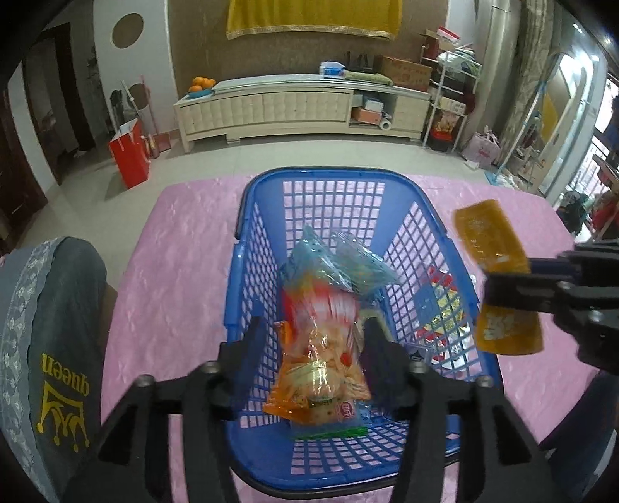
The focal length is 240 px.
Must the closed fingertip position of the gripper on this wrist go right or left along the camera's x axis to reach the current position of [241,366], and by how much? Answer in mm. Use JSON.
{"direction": "left", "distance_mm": 26}

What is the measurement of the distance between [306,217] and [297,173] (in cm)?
5.6

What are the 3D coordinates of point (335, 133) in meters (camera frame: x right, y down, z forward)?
(0.159, -0.899, 1.521)

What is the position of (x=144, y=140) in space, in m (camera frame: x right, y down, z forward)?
(-1.168, -0.825, 1.181)

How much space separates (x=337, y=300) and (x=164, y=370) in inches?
8.59

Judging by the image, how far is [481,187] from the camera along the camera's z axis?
481 mm

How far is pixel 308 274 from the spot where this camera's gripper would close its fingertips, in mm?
112

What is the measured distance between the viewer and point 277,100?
1.209 m

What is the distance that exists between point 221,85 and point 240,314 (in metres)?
1.597

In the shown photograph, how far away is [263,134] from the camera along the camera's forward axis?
1391 millimetres

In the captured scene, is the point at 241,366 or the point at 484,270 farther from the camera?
the point at 484,270

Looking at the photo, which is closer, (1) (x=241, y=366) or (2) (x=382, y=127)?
(1) (x=241, y=366)

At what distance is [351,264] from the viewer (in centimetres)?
23.9

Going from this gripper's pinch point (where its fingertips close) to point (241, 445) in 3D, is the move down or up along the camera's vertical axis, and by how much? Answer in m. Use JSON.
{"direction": "down", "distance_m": 0.064}

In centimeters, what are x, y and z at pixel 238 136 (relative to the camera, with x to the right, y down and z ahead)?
(-49.5, -81.1, 136.7)

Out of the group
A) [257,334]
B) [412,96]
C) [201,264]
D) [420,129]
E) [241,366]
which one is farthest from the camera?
[420,129]

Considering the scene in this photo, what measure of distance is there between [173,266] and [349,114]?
149.5 cm

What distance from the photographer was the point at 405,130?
1469 millimetres

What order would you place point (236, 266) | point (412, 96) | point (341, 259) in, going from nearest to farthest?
point (236, 266) → point (341, 259) → point (412, 96)

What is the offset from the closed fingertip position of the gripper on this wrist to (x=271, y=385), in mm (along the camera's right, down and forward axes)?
(-36, 76, 54)

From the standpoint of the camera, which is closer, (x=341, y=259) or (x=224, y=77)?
(x=341, y=259)

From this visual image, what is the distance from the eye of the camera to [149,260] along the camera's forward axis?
1.009ft

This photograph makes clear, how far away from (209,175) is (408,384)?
1.370m

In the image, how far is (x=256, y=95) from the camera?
1159 millimetres

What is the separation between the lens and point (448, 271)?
17.6 cm

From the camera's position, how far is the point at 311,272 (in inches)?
9.40

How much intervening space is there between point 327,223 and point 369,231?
2.17 inches
